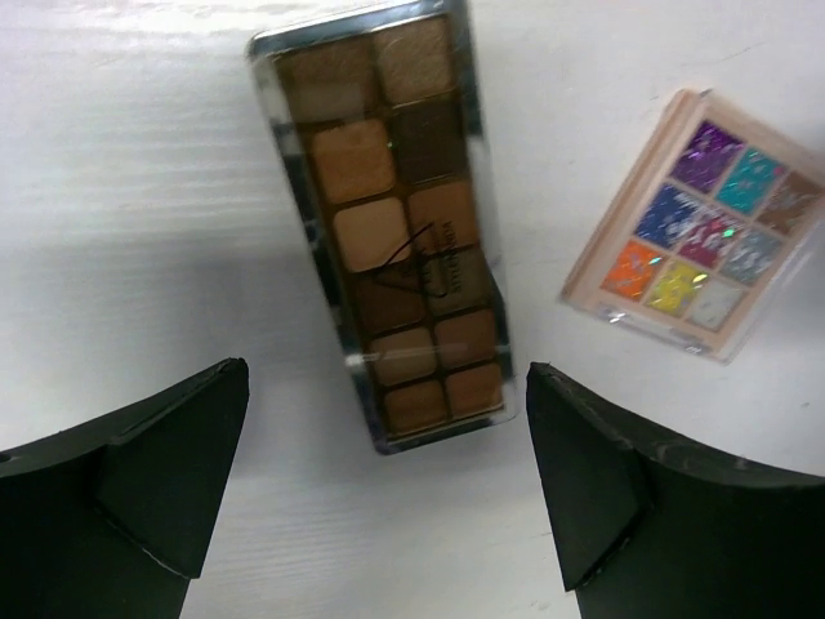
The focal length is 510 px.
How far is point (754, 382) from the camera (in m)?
0.203
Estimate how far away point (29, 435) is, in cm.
15.8
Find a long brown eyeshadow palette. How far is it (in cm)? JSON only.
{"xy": [370, 97], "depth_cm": 12.5}
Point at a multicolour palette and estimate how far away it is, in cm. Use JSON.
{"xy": [717, 206], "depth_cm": 15.6}
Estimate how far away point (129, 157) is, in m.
0.126
